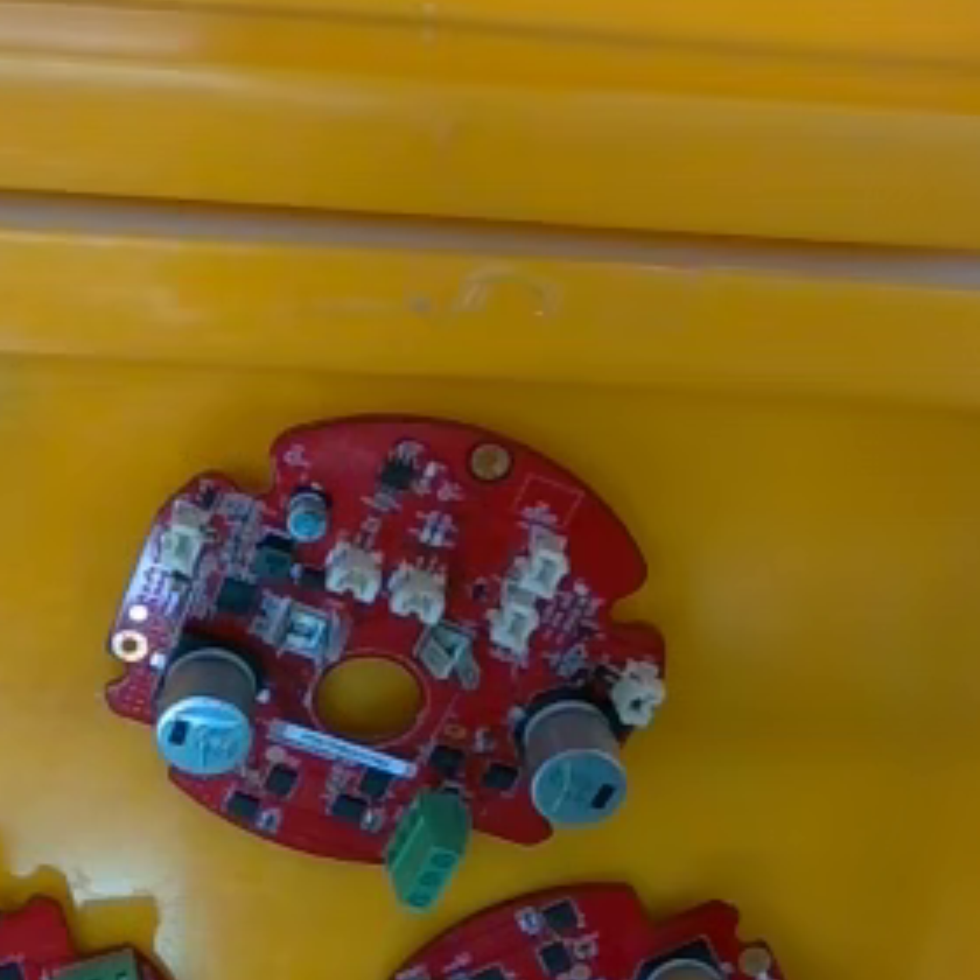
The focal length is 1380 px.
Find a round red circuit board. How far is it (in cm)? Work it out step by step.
Position in the image: (488, 575)
Opposite edges: (113, 638), (659, 638)
Size in pixels = 659 − 113 = 546 px
Real size ≈ 9.3 cm
Depth = focal length × real size ÷ size in pixels = 1380 × 9.3 ÷ 546 = 23.5 cm
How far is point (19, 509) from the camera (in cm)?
23.3
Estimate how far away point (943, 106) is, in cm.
17.7
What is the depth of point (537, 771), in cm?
23.0
